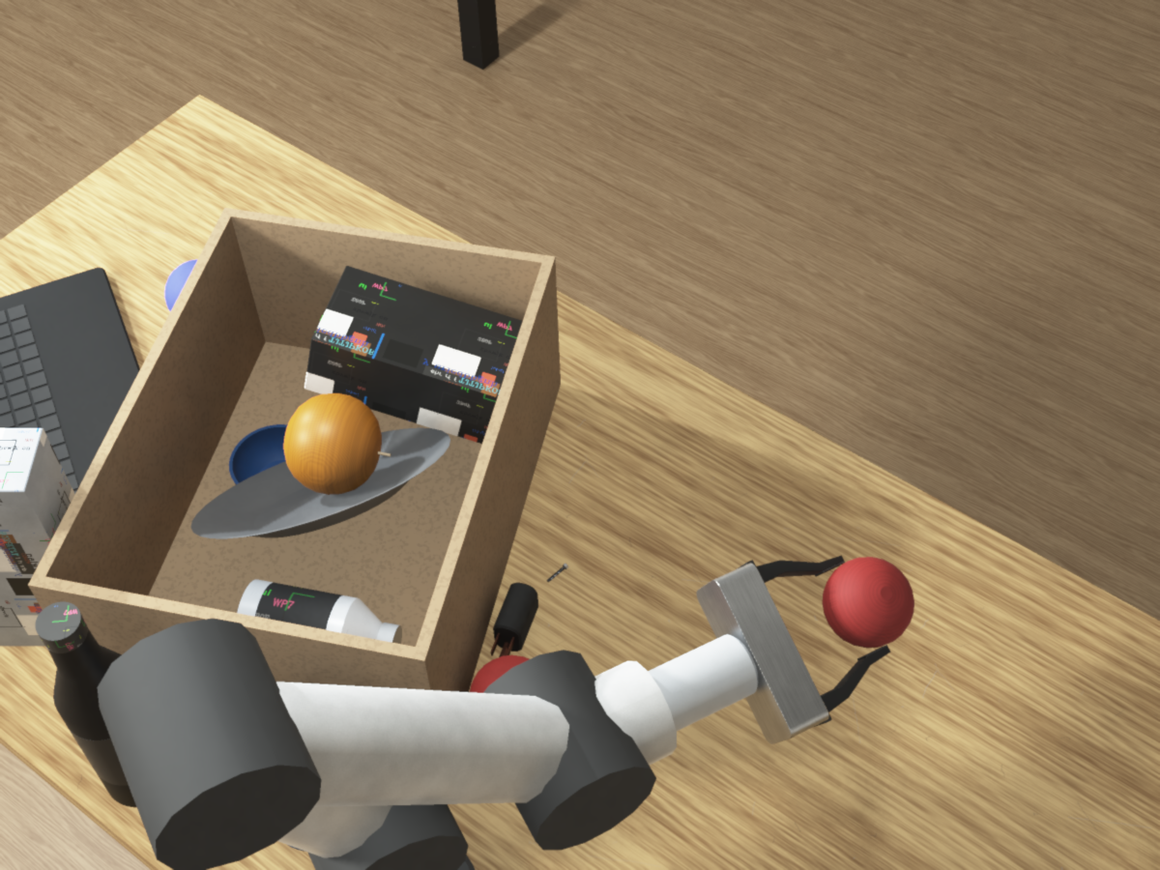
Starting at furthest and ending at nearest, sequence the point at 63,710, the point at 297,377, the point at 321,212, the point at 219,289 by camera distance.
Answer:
the point at 321,212 → the point at 297,377 → the point at 219,289 → the point at 63,710

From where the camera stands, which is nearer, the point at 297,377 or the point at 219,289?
the point at 219,289

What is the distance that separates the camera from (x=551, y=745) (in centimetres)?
96.5

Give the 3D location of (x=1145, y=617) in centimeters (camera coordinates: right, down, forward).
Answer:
(47.2, 15.2, 126.1)

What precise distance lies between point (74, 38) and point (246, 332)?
2.102 m

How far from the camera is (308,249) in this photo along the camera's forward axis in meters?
1.341

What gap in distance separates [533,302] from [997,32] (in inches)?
88.41

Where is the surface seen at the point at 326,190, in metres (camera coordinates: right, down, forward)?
(-0.267, -0.257, 1.593)

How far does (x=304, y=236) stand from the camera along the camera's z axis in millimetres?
1328

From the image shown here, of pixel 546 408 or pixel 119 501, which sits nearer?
pixel 119 501

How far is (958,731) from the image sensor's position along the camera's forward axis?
1.200 m

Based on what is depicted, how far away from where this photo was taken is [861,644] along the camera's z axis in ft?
3.596

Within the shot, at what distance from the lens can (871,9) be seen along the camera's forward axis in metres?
3.231

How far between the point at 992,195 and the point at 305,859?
214.0 cm

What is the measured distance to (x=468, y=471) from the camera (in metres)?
1.362

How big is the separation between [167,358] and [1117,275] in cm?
200.5

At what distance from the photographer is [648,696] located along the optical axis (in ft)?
3.329

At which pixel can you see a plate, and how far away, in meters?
(299, 504), 1.250 meters
